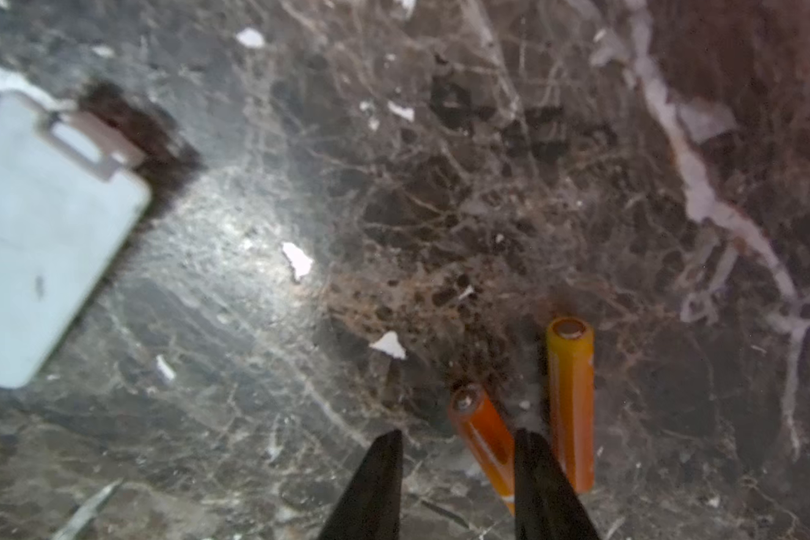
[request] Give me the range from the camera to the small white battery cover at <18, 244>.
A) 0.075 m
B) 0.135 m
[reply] A
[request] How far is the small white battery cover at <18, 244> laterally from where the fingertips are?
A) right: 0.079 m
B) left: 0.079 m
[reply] B
